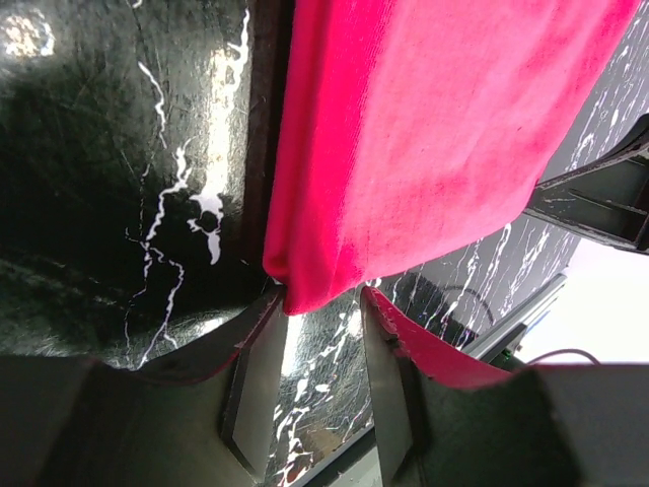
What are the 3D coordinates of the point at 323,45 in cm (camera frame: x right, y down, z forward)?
(-0.1, -5.1, 9.8)

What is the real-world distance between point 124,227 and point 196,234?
0.021 m

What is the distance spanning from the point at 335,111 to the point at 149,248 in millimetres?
62

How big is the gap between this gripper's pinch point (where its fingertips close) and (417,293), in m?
0.117

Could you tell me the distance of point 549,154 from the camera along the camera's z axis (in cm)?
25.0

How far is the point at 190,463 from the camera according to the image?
6.1 cm

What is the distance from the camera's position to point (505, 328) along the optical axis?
1.671 feet

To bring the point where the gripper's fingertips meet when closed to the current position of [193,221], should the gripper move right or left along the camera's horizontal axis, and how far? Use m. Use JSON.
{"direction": "left", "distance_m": 0.036}

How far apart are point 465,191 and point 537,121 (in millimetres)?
69

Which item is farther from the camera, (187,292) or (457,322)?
(457,322)

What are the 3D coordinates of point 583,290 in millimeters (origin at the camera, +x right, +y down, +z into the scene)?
(459, 77, 698)

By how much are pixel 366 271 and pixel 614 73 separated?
1.120 ft

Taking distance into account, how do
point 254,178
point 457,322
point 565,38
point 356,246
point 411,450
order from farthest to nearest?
point 457,322, point 565,38, point 356,246, point 254,178, point 411,450

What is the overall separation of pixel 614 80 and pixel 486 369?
401 mm

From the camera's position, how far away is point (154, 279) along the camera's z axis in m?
0.111

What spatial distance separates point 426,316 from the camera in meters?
0.279

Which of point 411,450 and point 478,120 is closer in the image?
point 411,450

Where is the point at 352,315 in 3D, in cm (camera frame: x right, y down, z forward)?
(1.3, 3.4, 20.2)

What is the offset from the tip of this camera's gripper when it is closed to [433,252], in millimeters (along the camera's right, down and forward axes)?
(55, -17, 46)

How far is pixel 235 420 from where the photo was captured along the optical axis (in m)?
0.078

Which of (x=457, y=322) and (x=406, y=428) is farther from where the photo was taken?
(x=457, y=322)

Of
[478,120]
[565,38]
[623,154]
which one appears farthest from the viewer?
[623,154]

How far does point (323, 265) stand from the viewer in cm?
13.3

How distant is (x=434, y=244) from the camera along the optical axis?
0.189 metres

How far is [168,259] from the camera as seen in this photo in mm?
111

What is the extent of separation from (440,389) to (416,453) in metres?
0.019

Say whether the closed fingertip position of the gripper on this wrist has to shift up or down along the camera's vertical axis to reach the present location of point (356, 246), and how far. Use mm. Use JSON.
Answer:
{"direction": "up", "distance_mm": 20}
